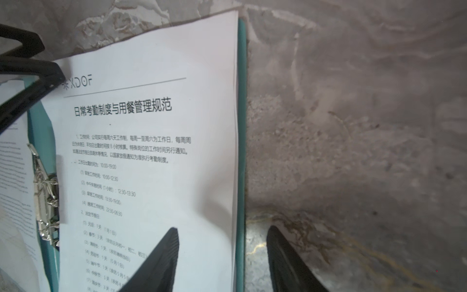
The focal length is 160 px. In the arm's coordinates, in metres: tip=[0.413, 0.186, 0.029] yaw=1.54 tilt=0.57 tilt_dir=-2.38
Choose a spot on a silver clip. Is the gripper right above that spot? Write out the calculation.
Silver clip: at (46, 184)
Where the gripper would land: (227, 227)
Gap right in the image: about -0.214 m
Gap up in the image: about 0.001 m
Image right, in the arm's axes = (cos(yaw), sin(yaw)) = (cos(1.54), sin(1.54)) = (0.031, 1.000)
Image up, in the arm's axes = (-sin(yaw), cos(yaw)) = (-1.000, 0.031)
Move = gap right * image right + gap up * image up = -0.214 * (0.031, 1.000) + 0.001 * (-1.000, 0.031) = (-0.008, -0.214) m
Target = tip + move = (0.413, 0.186) + (-0.008, -0.214) = (0.405, -0.028) m
Length of the move = sqrt((-0.008)^2 + (-0.214)^2) = 0.214 m
Lined up (within 0.02 m)? 0.214 >= 0.02, so no
